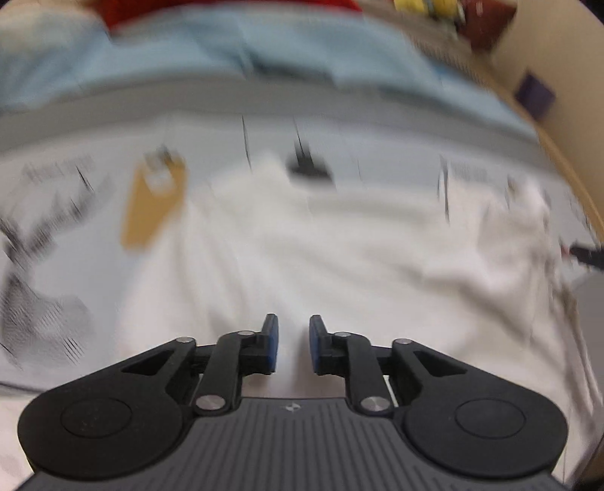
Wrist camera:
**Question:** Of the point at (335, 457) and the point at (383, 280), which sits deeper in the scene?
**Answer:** The point at (383, 280).

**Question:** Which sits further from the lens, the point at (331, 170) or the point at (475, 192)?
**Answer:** The point at (475, 192).

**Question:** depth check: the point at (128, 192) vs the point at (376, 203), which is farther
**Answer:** The point at (376, 203).

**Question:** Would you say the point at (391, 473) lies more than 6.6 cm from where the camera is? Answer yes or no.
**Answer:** No.

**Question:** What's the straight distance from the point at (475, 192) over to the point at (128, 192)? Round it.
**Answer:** Roughly 47 cm.

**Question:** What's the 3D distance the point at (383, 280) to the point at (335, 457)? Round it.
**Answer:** Roughly 22 cm.

